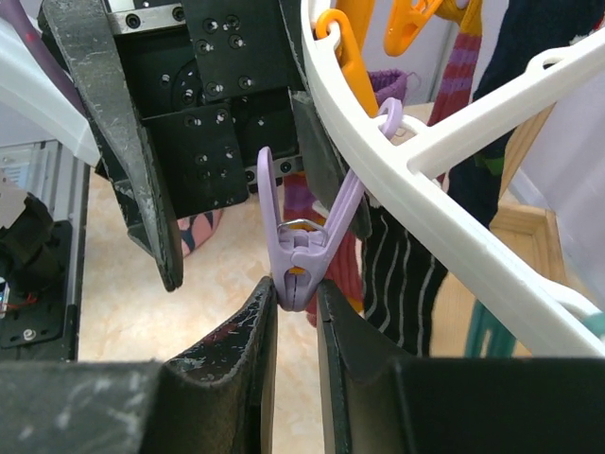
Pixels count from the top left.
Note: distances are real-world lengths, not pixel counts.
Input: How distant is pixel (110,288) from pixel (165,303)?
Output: 3.3 inches
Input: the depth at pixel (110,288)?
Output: 22.7 inches
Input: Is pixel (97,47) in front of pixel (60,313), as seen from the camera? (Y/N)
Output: Y
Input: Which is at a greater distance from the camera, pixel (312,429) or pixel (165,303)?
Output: pixel (165,303)
